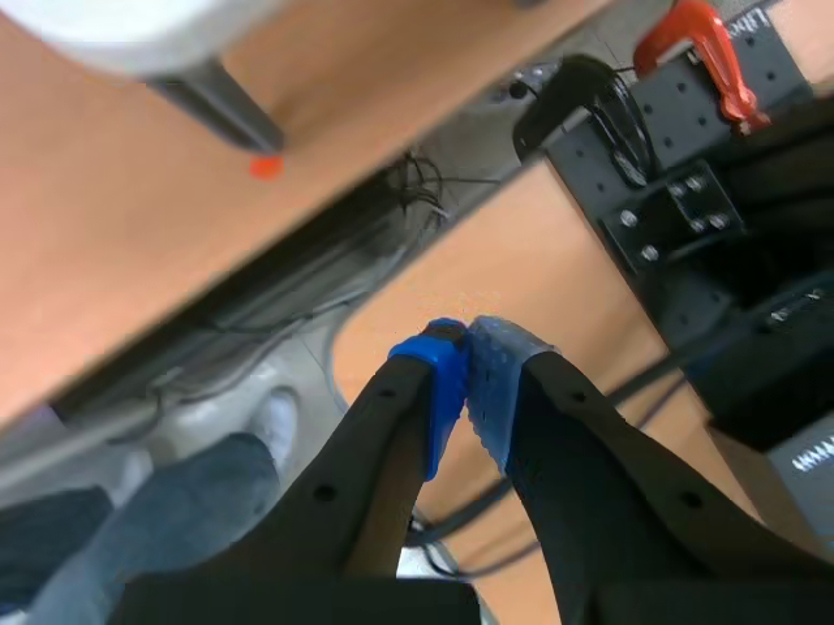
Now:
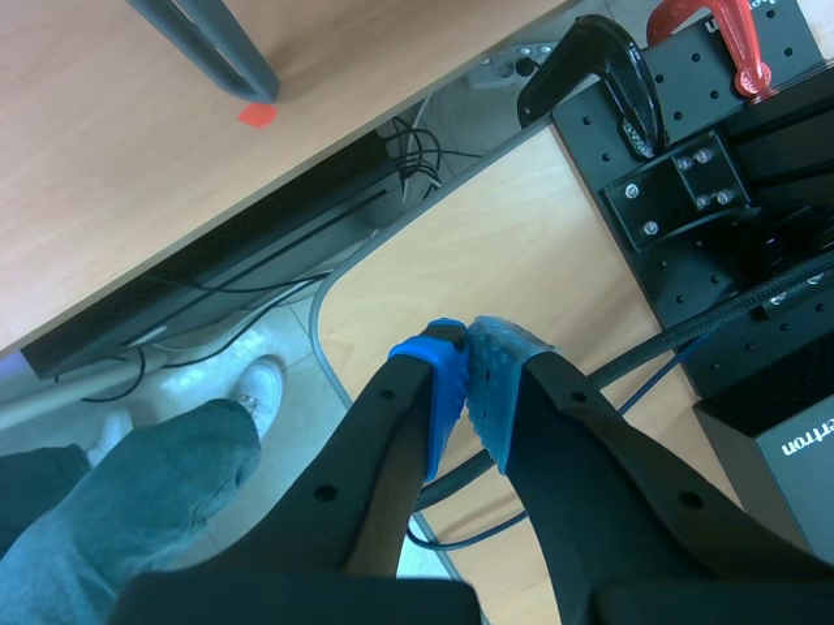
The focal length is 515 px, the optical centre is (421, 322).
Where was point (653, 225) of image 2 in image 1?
[651, 250]
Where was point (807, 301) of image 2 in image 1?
[809, 316]
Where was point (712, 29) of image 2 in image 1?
[694, 59]
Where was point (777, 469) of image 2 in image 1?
[792, 485]
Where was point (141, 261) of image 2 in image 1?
[159, 310]
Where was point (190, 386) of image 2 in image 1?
[207, 421]
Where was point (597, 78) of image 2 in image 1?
[587, 112]
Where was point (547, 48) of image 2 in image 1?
[539, 72]
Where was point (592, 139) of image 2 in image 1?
[586, 171]
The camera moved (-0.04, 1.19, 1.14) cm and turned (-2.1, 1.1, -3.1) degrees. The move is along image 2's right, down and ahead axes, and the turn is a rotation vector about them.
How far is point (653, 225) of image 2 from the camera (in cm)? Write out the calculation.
In image 1: (651, 250)
Lens distortion: small
Corrected for the turn = (651, 250) rotated by (2.1, -1.1, 3.1) degrees = (644, 244)
Shift in y = 244 - 225 = 19 px
Pixels from centre = 244 - 322 = -78 px
Depth = (focal length × move down - pixels from centre × move ahead) / shift = (515 × 1.19 - (-78) × 1.14) / 19 = (612.85 - (-88.92)) / 19 = 701.77 / 19 = 36.9 cm
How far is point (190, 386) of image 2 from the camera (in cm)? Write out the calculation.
In image 1: (207, 421)
Lens distortion: small
Corrected for the turn = (207, 421) rotated by (2.1, -1.1, 3.1) degrees = (192, 390)
Shift in y = 390 - 386 = 4 px, too small to triangulate
Depth ≈ 115.5 cm
